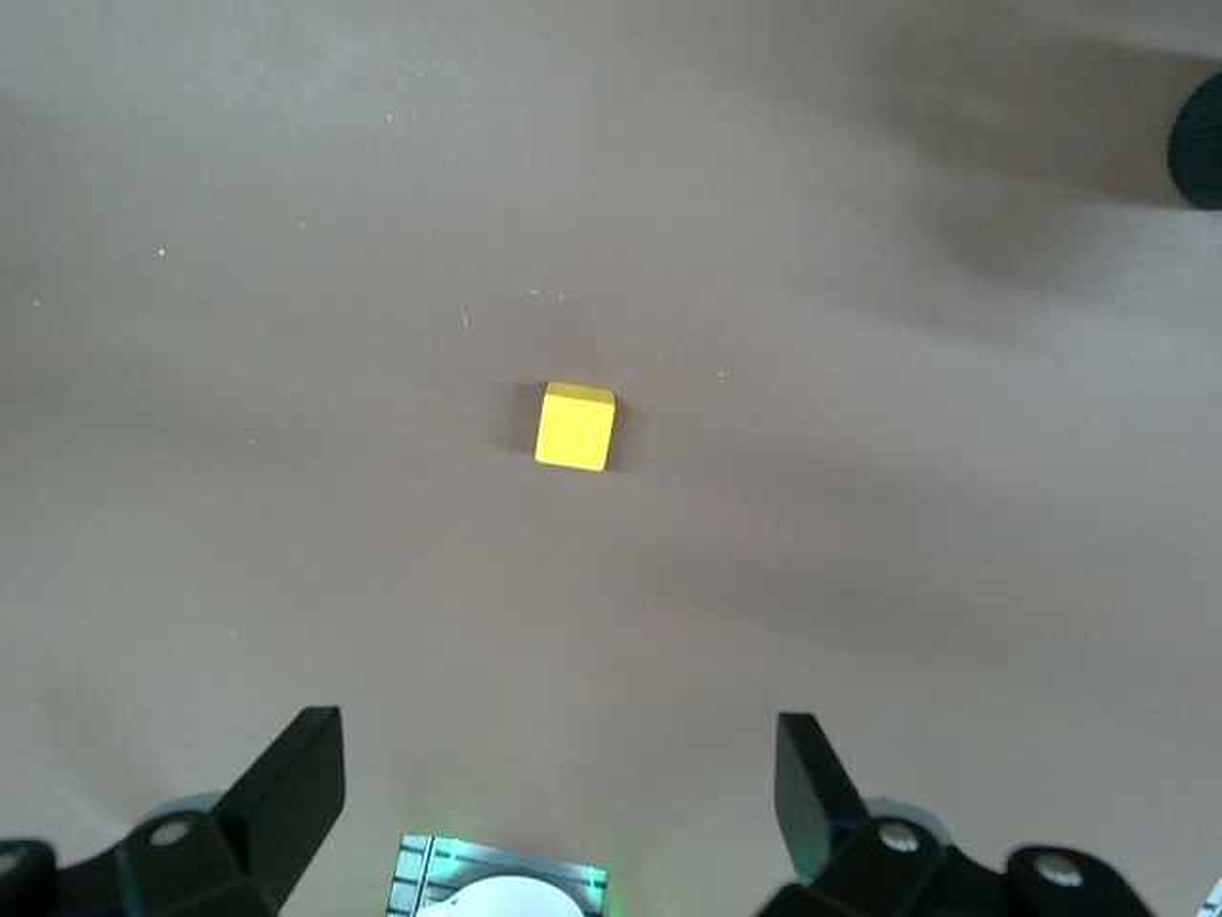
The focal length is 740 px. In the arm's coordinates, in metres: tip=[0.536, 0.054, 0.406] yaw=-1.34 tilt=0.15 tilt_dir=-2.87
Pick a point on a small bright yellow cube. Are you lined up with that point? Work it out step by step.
Small bright yellow cube: at (579, 411)
Going straight down, the gripper lands at: (591, 409)
Error right in the picture ~ -0.008 m
Error up in the picture ~ -0.001 m
Picture right, in the arm's axes = (cos(yaw), sin(yaw)) = (cos(-1.34), sin(-1.34)) = (0.229, -0.973)
Picture up, in the arm's axes = (-sin(yaw), cos(yaw)) = (0.973, 0.229)
Move = error right * picture right + error up * picture up = -0.008 * (0.229, -0.973) + (-0.001) * (0.973, 0.229) = (-0.003, 0.008) m
Target = tip + move = (0.536, 0.054) + (-0.003, 0.008) = (0.533, 0.062) m
Length of the move = sqrt((-0.003)**2 + 0.008**2) = 0.009 m
Lined up (within 0.02 m)? 0.009 < 0.02, so yes
